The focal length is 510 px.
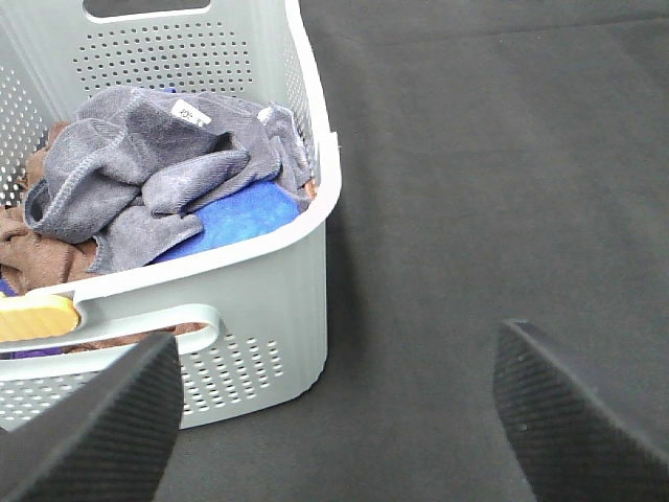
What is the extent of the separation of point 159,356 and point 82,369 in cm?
18.2

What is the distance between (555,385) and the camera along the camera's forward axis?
3.63 inches

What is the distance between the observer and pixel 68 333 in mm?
220

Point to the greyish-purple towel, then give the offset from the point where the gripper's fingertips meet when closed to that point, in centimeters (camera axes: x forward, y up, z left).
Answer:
(158, 173), offset (28.3, 7.5, 13.6)

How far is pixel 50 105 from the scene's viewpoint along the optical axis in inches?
20.02

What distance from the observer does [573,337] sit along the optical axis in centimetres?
39.7

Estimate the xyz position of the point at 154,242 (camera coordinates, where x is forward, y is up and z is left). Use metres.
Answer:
(0.389, -0.011, 0.134)

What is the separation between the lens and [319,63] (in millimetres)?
665

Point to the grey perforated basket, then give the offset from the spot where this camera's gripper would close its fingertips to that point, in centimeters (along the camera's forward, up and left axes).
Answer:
(283, 272), offset (12.2, 1.1, 2.3)

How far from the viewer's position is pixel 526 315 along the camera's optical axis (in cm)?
41.1

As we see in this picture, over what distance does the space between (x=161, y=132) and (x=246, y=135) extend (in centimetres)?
10.8

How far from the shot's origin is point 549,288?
427 mm

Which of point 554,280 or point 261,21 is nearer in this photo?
point 554,280

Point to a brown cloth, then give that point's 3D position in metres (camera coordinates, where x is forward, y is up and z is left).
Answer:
[26,246], at (0.373, -0.013, 0.219)

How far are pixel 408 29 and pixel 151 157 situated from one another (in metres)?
0.45

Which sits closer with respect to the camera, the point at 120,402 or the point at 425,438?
the point at 120,402

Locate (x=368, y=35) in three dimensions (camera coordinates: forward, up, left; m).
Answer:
(0.708, 0.264, -0.049)

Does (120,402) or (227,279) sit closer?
(120,402)

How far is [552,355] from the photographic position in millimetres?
98

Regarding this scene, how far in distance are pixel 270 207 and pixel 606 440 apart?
0.35m

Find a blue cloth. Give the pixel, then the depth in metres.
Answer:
(246, 220), 0.399 metres
